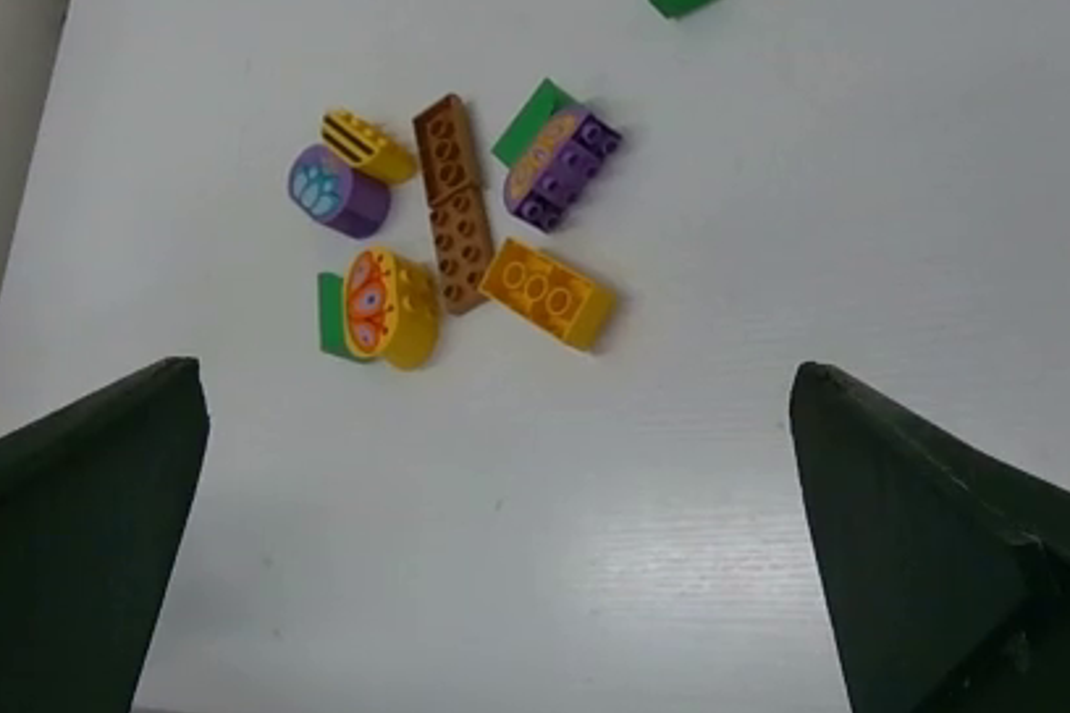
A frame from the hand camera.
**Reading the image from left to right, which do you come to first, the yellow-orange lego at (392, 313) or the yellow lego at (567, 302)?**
The yellow-orange lego.

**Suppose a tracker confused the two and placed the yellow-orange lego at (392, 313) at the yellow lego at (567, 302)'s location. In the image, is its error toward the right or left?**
Right.

